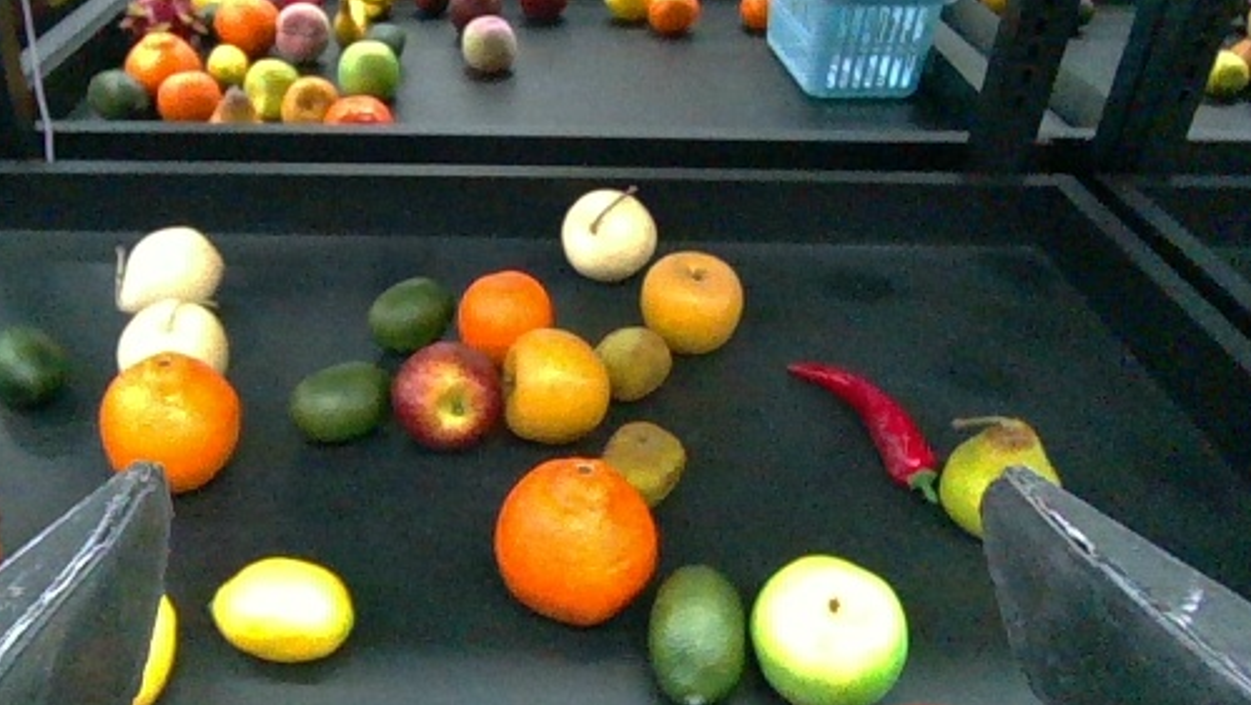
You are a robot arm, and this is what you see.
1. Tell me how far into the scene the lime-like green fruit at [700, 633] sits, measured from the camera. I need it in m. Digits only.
0.549
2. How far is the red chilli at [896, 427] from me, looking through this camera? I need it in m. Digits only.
0.734
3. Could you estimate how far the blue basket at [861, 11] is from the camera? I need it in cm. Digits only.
133.4
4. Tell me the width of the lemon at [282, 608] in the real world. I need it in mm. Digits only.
59
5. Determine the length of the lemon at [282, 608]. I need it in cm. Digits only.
8.4
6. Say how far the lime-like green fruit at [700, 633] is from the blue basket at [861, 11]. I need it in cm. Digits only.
103.5
